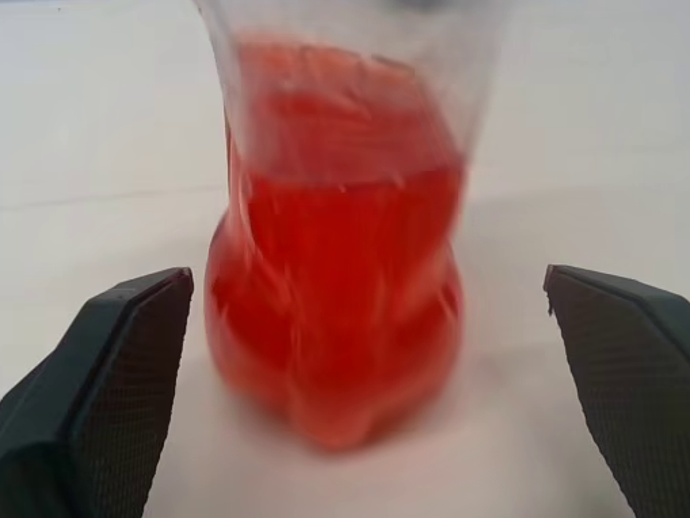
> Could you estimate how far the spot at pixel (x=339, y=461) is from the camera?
approximately 12.0 centimetres
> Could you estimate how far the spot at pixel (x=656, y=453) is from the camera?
approximately 7.2 centimetres
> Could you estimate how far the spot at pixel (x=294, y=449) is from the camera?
approximately 12.1 centimetres
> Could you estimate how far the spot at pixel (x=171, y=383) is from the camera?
approximately 8.7 centimetres
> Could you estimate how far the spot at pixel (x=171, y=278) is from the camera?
approximately 9.3 centimetres
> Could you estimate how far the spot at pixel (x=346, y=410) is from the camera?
approximately 10.3 centimetres
